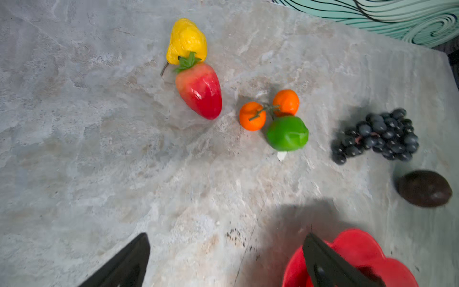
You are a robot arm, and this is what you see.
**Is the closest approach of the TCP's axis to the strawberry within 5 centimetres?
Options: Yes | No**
No

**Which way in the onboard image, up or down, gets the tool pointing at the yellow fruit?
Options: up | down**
up

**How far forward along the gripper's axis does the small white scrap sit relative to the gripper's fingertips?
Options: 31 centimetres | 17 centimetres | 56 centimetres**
17 centimetres

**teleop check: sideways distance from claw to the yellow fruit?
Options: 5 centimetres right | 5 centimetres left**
5 centimetres left

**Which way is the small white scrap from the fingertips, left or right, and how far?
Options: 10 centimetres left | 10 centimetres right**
10 centimetres right

